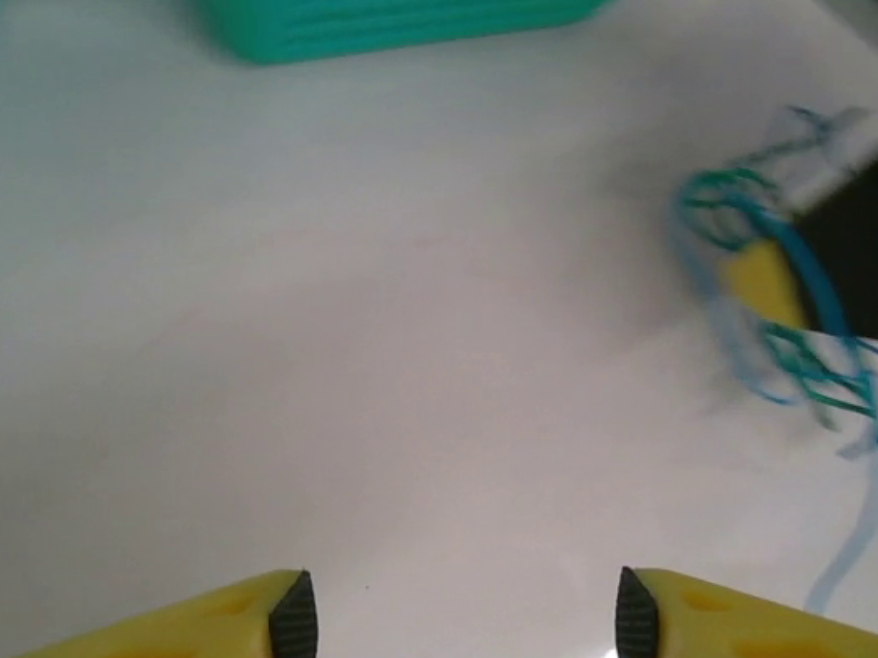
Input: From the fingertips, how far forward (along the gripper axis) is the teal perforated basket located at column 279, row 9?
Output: About 0.165 meters.
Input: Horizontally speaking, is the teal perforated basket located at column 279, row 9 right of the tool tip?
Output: No
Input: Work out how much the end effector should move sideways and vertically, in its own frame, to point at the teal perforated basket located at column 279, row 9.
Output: 0.059 meters to the left and 0.082 meters up.
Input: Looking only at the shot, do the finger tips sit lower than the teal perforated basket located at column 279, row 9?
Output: Yes.
